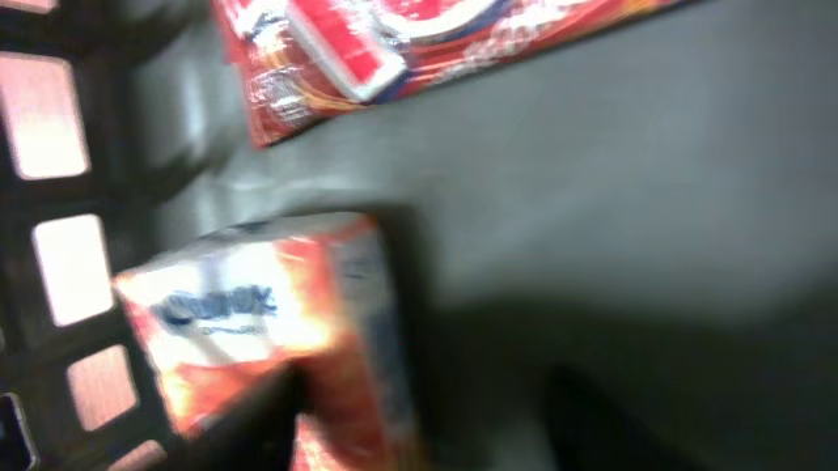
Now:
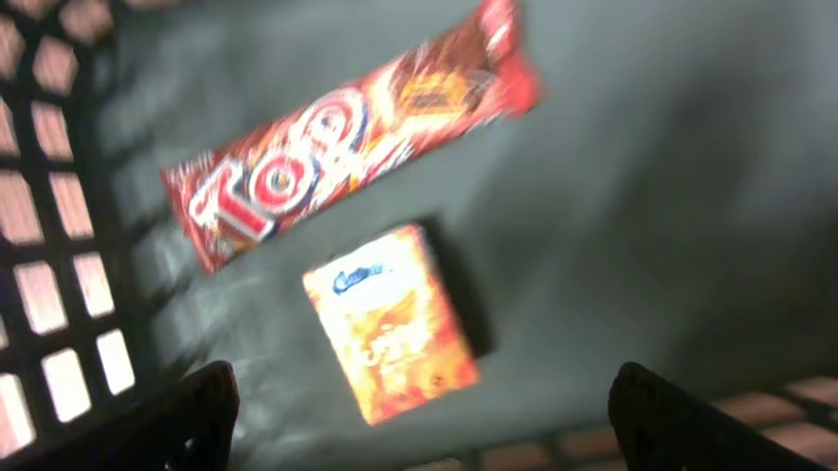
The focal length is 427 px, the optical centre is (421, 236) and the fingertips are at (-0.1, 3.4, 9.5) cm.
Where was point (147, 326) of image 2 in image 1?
[150, 214]
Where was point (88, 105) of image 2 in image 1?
out of view
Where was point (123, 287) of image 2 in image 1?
[111, 136]
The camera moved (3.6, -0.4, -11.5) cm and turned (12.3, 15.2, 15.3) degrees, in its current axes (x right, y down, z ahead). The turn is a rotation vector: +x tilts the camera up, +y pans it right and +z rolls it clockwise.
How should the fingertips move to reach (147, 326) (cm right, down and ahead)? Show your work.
In image 1: (150, 214)
Lens distortion: small
Corrected for the turn = (150, 214) rotated by (-12.3, -15.2, -15.3) degrees = (-41, 425)
Shift in x = -41 - 147 = -188 px
Pixels from centre = -41 - 421 = -462 px
Depth = (focal length · move right - pixels from centre · move ahead) / shift = (427 · 3.6 - (-462) · (-11.5)) / (-188) = (1537.2 - 5313) / (-188) = -3775.8 / (-188) = 20.1 cm
Right of the camera ≈ -13.1 cm
Down from the camera ≈ 4.3 cm
From the fingertips = (right, down, depth) - fingertips = (-13.1, 4.3, 20.1) - (-0.1, 3.4, 9.5) = (-13.0, 0.9, 10.6) cm
If I closed now, would that point be between the fingertips? no
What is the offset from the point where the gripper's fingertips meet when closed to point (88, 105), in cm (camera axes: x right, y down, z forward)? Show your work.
In image 1: out of view, so can't triangulate
Depth ≈ 19.4 cm
Right of the camera ≈ -15.4 cm
Down from the camera ≈ -6.1 cm
From the fingertips = (right, down, depth) - fingertips = (-15.4, -6.1, 19.4) - (-0.1, 3.4, 9.5) = (-15.3, -9.5, 9.9) cm
If I closed now, would that point be between the fingertips? no
